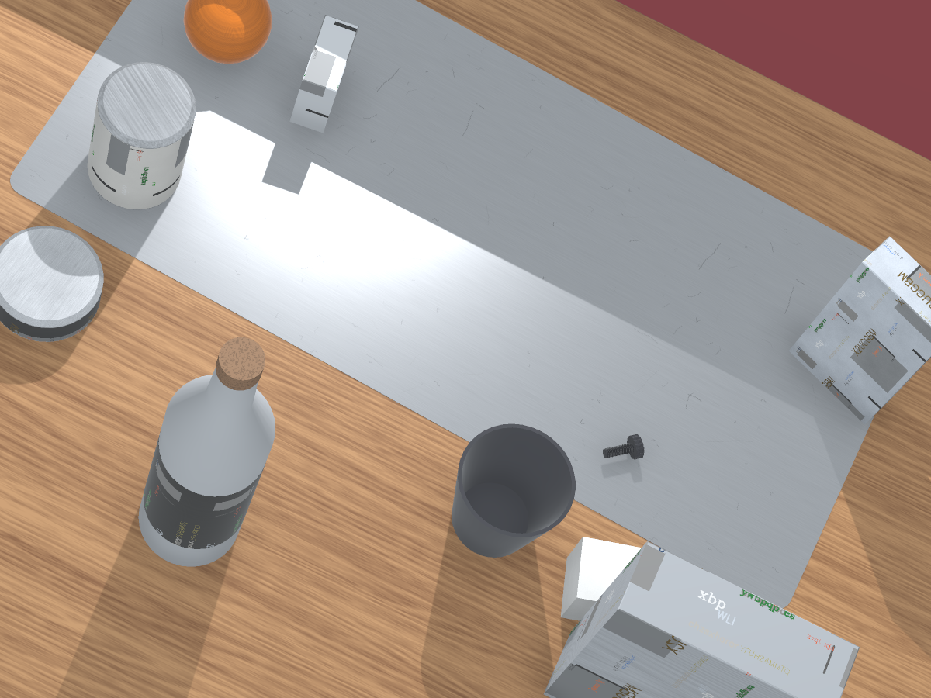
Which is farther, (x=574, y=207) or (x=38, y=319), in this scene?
(x=574, y=207)

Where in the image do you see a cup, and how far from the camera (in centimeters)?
[510, 489], 188.7 centimeters

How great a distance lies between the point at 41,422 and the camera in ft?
6.011

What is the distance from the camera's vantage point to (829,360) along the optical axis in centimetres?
195.8

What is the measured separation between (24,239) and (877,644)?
72.9 centimetres

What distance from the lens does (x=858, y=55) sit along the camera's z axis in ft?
7.679

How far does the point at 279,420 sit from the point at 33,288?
21.1 cm

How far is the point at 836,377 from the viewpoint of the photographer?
1.966m

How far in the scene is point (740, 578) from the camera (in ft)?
6.242

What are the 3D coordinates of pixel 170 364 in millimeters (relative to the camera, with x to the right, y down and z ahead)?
(-226, 12, 1873)

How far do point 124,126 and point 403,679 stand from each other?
46.1cm

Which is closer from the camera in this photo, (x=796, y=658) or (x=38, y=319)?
(x=796, y=658)

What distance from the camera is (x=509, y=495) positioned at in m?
1.885

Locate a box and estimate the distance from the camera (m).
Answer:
(871,331), 1.891 m

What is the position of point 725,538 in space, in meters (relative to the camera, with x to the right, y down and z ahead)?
(0.203, 0.149, 1.913)

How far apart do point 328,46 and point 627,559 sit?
47.1cm

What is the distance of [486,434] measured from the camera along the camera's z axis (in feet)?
5.952

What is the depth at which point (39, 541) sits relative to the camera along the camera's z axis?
70.65 inches
